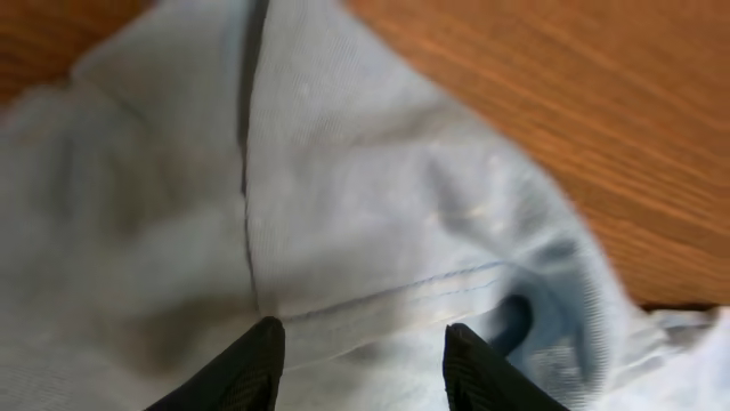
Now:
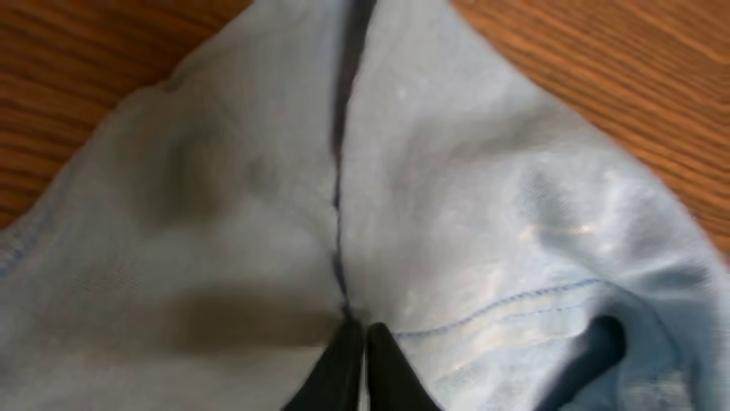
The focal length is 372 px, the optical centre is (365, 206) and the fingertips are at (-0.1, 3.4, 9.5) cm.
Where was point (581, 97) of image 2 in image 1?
[490, 97]
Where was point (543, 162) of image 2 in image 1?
[434, 150]
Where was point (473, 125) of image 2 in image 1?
[373, 118]
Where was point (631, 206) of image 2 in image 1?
[515, 188]
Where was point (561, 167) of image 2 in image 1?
[450, 154]
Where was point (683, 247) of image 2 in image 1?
[558, 222]
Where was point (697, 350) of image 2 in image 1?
[578, 314]
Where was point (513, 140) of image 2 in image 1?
[407, 131]
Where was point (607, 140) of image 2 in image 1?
[491, 130]
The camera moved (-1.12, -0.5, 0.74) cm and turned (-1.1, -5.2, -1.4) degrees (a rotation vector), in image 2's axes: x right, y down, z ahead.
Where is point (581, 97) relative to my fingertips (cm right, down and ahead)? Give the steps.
In image 1: (490, 97)
Lens distortion: small
Without the rotation = (490, 97) rotated by (1.1, 5.2, 1.4) degrees = (533, 89)
Parallax in x = 533 - 581 = -48 px
Pixels from centre = 533 - 365 = 168 px
Depth = (focal length × move right - pixels from centre × move ahead) / parallax = (372 × (-1.12) - 168 × 0.74) / (-48) = (-416.64 - 124.32) / (-48) = -540.96 / (-48) = 11.3 cm
Right of the camera = (x - centre x) × depth / focal length = (581 - 365) × 11.3 / 372 = 6.6 cm
Down from the camera = (y - centre y) × depth / focal length = (97 - 206) × 11.3 / 372 = -3.3 cm
From the fingertips = (right, down, depth) - fingertips = (6.6, -3.3, 11.3) - (-0.1, 3.4, 9.5) = (6.7, -6.7, 1.8) cm
Between the fingers? no
